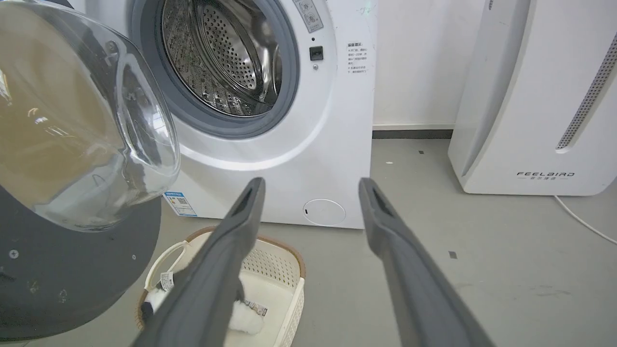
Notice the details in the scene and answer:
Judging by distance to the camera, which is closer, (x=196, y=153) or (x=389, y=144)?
(x=196, y=153)

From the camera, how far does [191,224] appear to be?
2.578ft

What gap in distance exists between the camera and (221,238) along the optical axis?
7.8cm

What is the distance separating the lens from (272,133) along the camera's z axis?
52.0cm

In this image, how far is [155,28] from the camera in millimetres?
473

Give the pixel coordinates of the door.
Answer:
[72, 279]

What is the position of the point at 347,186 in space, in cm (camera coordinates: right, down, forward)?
(9.7, 3.6, 55.7)

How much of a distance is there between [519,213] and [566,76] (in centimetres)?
37.8

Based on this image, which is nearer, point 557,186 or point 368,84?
point 368,84

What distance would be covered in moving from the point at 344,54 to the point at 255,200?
0.352 m

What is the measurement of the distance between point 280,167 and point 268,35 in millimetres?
456

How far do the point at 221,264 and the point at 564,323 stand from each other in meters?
0.712

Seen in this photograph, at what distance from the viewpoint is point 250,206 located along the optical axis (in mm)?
92

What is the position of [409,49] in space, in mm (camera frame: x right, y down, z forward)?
(347, -407, 787)

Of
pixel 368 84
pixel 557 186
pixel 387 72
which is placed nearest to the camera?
pixel 368 84

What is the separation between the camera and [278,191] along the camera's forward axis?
60.8 centimetres

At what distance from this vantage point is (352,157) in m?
0.500

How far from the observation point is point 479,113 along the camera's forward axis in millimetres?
613
